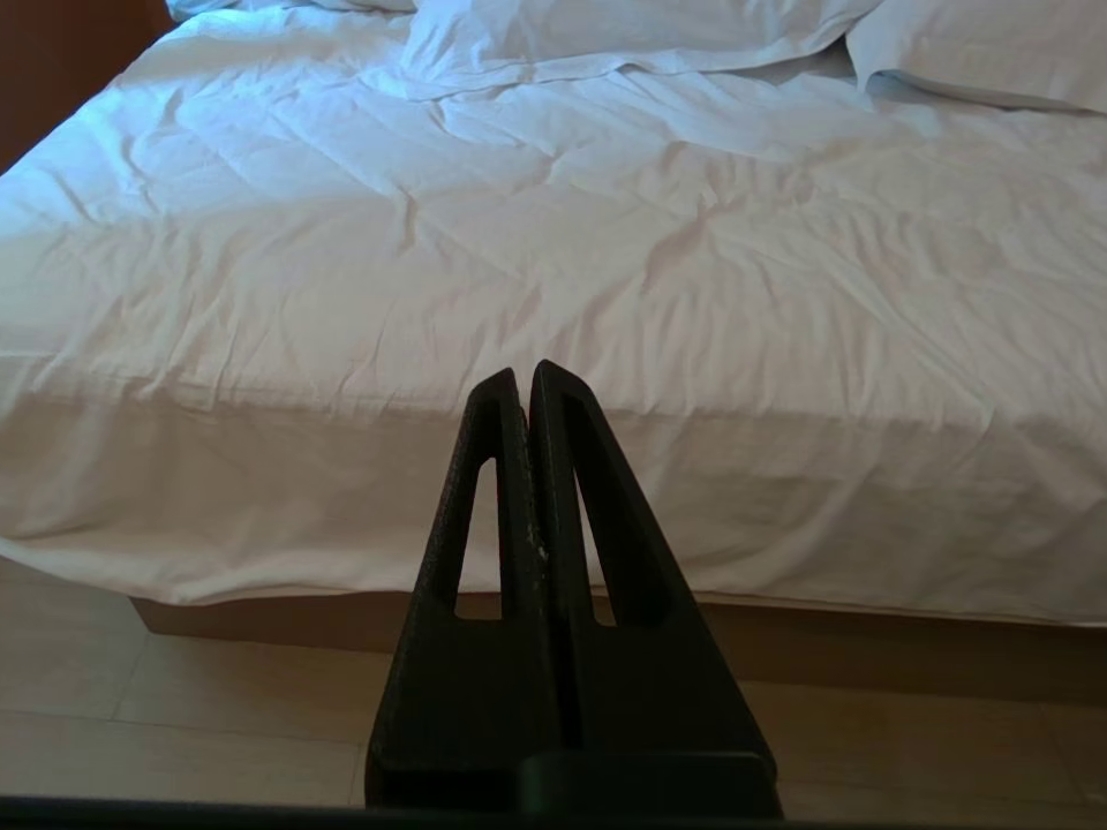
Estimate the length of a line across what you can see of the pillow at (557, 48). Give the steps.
True size: about 60.3 cm
Opposite edges: (405, 48), (822, 48)
Size in the image = 822 - 405 = 417 px
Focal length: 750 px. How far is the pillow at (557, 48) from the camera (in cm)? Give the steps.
Distance from the camera = focal length * true size / size in the image = 750 * 60.3 / 417 = 108.5 cm
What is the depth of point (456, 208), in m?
0.819
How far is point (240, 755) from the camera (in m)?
1.024
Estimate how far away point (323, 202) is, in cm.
83.2
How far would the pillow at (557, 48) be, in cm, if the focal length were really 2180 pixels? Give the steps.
Distance from the camera = focal length * true size / size in the image = 2180 * 60.3 / 417 = 315.2 cm
